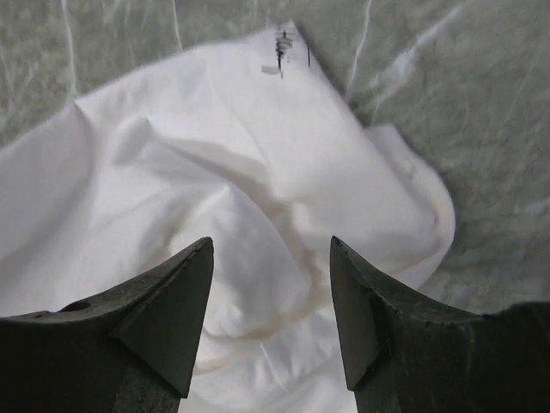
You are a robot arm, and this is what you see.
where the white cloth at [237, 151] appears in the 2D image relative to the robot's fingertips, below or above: above
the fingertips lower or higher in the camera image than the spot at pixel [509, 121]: lower
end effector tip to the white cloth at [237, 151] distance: 81 mm
